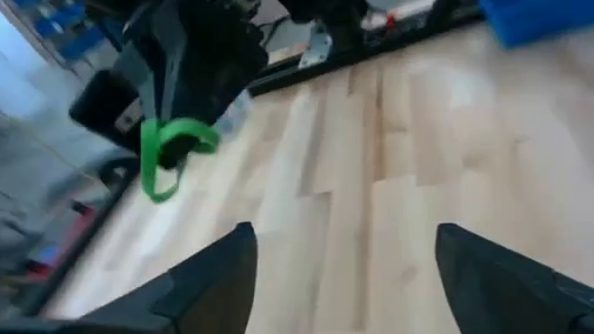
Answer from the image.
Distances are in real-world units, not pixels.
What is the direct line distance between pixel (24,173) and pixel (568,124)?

Around 451.8 centimeters, point to point.

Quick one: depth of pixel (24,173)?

Depth: 379.4 centimeters.

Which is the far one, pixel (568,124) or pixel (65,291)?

Pixel (65,291) sits farther back.

